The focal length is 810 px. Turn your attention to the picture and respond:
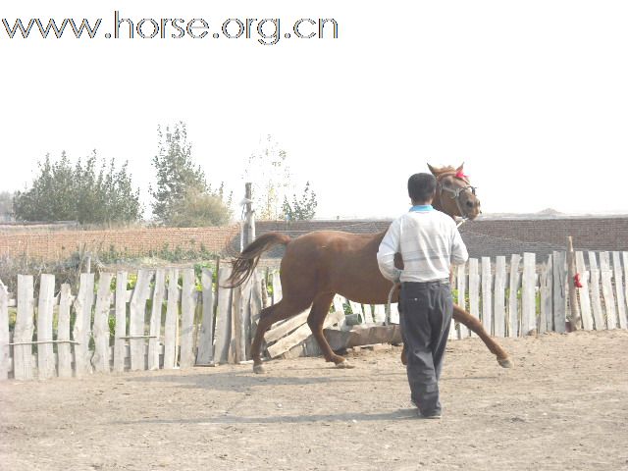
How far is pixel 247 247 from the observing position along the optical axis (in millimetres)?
9781

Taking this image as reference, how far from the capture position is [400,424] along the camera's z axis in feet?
21.5

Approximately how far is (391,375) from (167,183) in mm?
42591

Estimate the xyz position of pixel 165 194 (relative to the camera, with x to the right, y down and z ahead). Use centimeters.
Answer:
(-931, -255, 5059)

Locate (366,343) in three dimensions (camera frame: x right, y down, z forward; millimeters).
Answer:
(683, 1410, 10500)

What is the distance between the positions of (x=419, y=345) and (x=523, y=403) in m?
1.19

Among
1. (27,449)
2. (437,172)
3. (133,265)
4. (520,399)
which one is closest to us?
(27,449)

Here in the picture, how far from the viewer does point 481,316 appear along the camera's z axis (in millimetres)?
11641

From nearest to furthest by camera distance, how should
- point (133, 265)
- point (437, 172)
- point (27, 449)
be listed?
1. point (27, 449)
2. point (437, 172)
3. point (133, 265)

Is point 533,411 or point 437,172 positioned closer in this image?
point 533,411

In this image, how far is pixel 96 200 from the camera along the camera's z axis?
151ft

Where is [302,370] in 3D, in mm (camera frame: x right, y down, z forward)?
(-133, 1595, 9547)

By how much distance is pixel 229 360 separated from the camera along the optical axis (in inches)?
398

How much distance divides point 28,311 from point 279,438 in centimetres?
424

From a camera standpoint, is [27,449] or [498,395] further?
[498,395]

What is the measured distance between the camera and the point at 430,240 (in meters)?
6.76

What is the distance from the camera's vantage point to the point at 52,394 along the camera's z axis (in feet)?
26.7

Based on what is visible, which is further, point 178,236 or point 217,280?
point 178,236

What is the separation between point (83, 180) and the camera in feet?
153

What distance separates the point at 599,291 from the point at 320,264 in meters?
5.44

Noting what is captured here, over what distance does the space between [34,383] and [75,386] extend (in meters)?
0.57

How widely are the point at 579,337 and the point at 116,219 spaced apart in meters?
38.0

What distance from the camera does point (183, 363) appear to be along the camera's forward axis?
9875 mm
